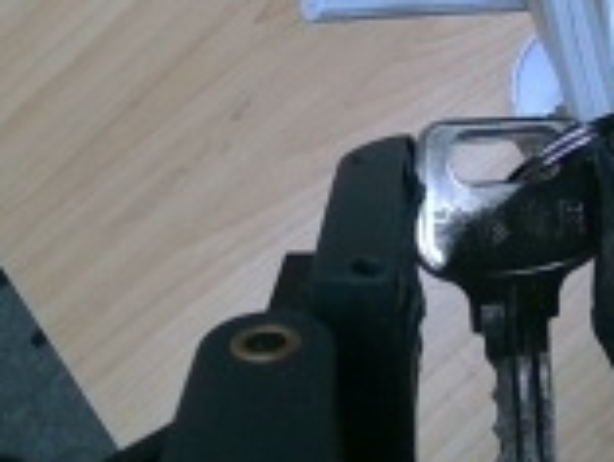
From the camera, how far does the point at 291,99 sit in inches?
13.80

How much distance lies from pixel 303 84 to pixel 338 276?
27.7 centimetres

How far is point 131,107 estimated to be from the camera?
14.80 inches

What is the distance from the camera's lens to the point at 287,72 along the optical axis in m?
0.35

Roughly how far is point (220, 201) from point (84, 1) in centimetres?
11.3

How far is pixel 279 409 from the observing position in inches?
2.60

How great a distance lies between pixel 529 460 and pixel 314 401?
0.06 meters

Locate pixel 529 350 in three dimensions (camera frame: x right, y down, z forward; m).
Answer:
(0.030, 0.016, 0.112)

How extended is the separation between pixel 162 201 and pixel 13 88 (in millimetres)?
92

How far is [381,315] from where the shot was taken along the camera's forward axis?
79mm

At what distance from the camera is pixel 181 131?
14.46 inches

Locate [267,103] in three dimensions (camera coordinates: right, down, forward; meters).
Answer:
(-0.015, -0.053, 0.354)

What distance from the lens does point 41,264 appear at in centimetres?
38.9

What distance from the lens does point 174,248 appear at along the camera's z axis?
367 mm

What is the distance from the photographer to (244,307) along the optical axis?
1.166ft

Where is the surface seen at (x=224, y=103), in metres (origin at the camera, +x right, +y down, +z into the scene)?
(-0.033, -0.054, 0.361)
